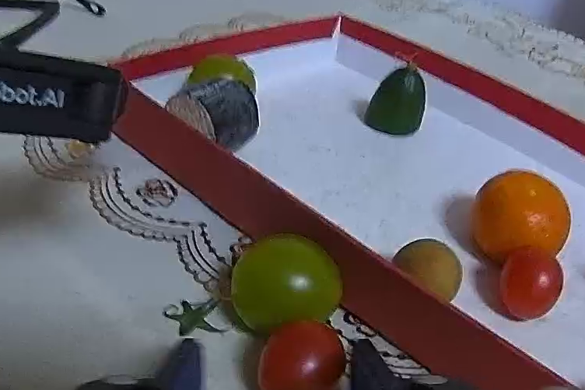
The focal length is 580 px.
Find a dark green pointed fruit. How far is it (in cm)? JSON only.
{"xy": [395, 102], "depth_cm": 30.2}
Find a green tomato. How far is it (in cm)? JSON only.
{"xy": [286, 283], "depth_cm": 17.8}
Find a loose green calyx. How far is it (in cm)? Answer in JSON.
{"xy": [194, 316], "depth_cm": 19.4}
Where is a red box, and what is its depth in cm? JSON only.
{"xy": [282, 209], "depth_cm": 20.3}
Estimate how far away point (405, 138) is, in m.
0.312
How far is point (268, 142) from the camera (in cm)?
29.0
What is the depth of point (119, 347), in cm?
17.9
